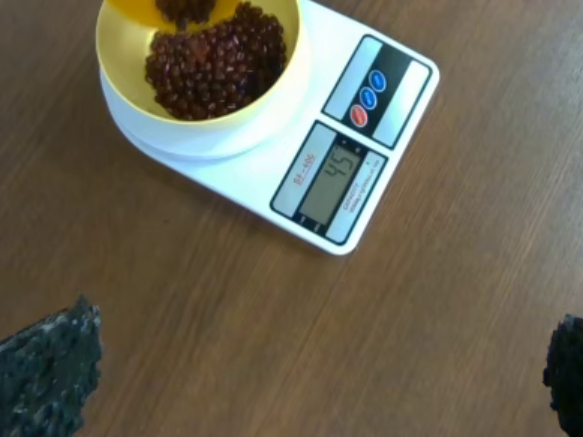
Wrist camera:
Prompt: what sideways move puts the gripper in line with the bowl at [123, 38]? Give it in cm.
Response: left by 12.9 centimeters

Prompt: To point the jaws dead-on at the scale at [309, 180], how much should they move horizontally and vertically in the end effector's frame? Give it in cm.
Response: left by 1.5 centimeters, down by 7.7 centimeters

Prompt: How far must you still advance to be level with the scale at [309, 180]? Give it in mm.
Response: 216 millimeters

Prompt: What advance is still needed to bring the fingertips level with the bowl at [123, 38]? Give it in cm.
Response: 23.4 centimeters

